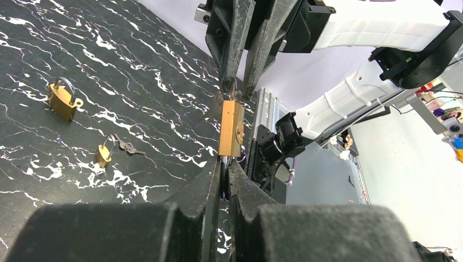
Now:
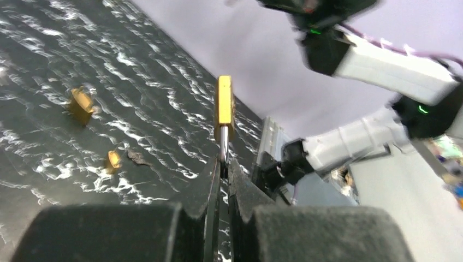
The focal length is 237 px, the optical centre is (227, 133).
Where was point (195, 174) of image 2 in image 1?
[191, 157]
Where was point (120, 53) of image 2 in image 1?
[99, 36]
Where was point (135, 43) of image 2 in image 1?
[113, 24]
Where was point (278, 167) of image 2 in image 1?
[275, 141]
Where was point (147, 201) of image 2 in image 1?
[145, 190]
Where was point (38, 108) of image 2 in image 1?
[18, 108]
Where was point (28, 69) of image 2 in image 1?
[1, 65]
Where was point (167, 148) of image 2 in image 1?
[160, 134]
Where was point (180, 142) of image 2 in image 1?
[173, 125]
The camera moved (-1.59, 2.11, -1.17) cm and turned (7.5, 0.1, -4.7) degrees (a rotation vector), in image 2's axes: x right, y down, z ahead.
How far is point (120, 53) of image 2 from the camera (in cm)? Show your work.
Match in image 1: (99, 36)
Lens distortion: small
Corrected for the turn = (99, 36) rotated by (-7.5, -0.1, 4.7) degrees = (111, 61)
Shift in x = 111 − 120 = -9 px, too small to triangulate
Estimated depth ≈ 54.3 cm
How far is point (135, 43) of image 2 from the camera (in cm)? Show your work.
Match in image 1: (113, 24)
Lens distortion: small
Corrected for the turn = (113, 24) rotated by (-7.5, -0.1, 4.7) degrees = (126, 51)
Shift in x = 126 − 135 = -9 px, too small to triangulate
Estimated depth ≈ 60.0 cm
